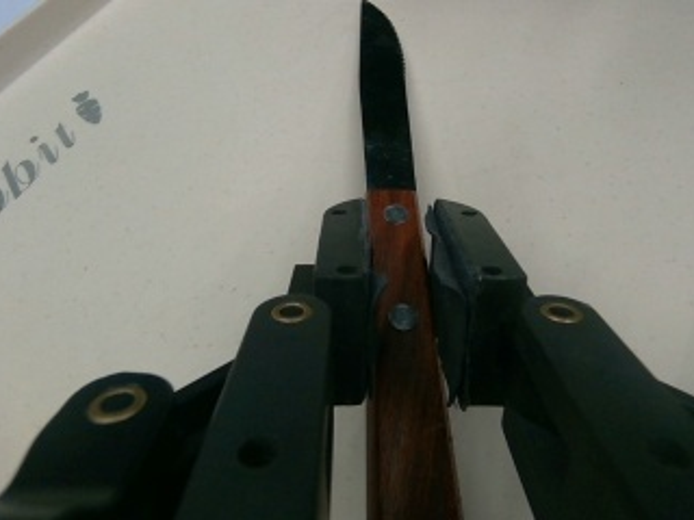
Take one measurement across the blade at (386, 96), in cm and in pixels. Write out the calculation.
Actual size ≈ 1.3 cm
Edges: (360, 98), (403, 95)
Size in the image = sqrt((403 - 360)^2 + (98 - 95)^2) = 43 px
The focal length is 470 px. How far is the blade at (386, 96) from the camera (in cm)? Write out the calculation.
Distance from the camera = focal length * actual size / size in the image = 470 * 1.3 / 43 = 14.2 cm
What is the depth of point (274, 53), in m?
0.173
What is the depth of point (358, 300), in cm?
8.0
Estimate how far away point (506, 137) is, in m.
0.143
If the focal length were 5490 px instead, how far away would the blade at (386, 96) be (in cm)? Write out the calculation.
Distance from the camera = focal length * actual size / size in the image = 5490 * 1.3 / 43 = 166.0 cm
